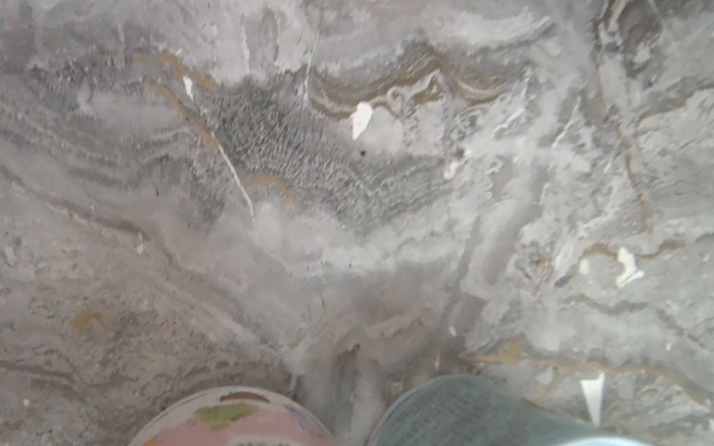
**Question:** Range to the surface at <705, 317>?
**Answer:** about 22.0 cm

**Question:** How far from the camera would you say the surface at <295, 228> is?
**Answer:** about 16.6 cm

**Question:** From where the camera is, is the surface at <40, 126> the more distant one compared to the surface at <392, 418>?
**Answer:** no

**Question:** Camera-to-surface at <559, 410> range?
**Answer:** about 19.5 cm

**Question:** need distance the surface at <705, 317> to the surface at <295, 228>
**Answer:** about 16.9 cm

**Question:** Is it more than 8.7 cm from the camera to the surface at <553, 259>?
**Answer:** yes

